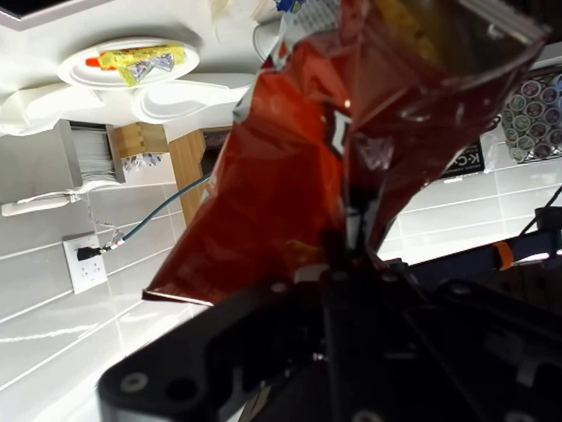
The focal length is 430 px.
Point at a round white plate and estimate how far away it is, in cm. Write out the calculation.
Pixel: (93, 78)
Endpoints: (58, 73), (197, 53)
Span in the image = sqrt((197 - 58)^2 + (73 - 53)^2) = 140 px
True span: about 14.7 cm
Depth = focal length * true span / span in the image = 430 * 14.7 / 140 = 45.1 cm
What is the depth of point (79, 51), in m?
0.406
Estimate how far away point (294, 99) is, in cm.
14.0
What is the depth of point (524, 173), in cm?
148.9
